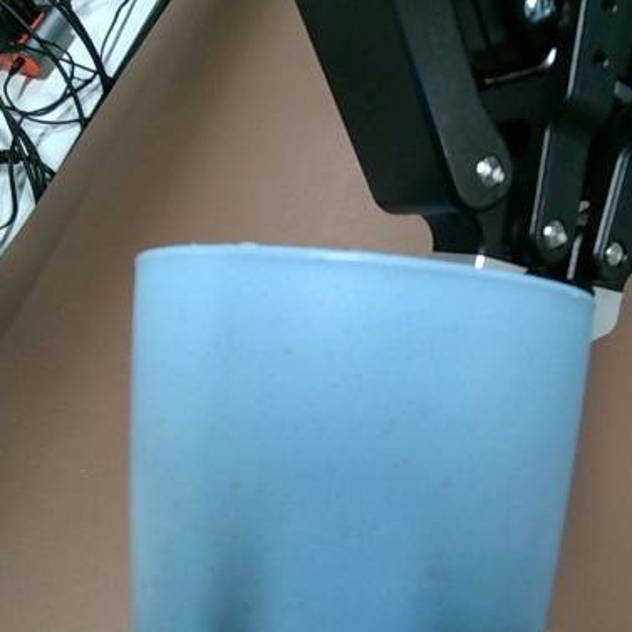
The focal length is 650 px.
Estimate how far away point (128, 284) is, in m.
0.633
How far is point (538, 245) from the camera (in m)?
0.135
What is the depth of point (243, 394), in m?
0.084
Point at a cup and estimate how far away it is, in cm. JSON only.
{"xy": [357, 419], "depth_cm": 8.4}
